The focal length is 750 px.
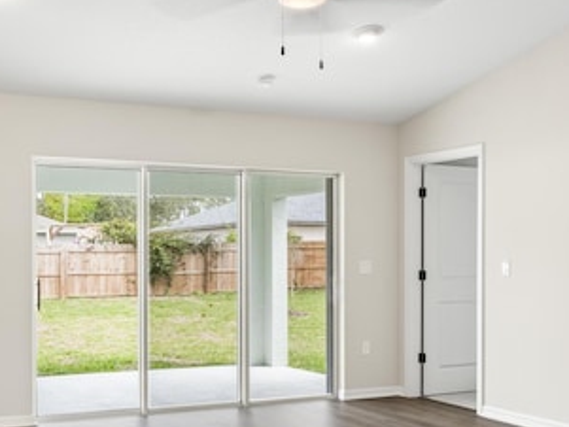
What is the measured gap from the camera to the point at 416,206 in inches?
281

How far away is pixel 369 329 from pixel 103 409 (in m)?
2.57

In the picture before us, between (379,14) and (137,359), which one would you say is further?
(137,359)

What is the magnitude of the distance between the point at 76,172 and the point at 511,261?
3472 millimetres

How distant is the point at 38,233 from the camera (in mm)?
5713

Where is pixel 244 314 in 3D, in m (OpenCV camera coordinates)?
(-0.35, 0.88, 6.41)

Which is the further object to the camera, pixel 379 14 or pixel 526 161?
pixel 526 161

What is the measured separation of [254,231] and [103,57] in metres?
2.13

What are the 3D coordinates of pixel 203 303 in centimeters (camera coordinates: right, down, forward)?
(-70, 76, 627)

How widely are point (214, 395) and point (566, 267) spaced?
9.63 ft

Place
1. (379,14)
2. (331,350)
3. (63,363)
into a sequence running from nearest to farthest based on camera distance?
(379,14) → (63,363) → (331,350)

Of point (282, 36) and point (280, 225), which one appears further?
point (280, 225)

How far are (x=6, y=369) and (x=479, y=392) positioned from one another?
3.76 meters

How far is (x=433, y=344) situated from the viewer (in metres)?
7.14

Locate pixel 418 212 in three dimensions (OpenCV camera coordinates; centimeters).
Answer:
(123, 0, 713)

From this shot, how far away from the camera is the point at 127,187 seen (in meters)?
6.07

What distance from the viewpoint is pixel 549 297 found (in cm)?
564

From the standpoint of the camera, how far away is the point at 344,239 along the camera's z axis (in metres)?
6.90

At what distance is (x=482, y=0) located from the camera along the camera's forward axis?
4.98 meters

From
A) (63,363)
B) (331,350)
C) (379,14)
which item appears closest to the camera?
(379,14)

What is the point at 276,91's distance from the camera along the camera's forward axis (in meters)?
6.12

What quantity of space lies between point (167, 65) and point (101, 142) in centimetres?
94

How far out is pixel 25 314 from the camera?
547 centimetres
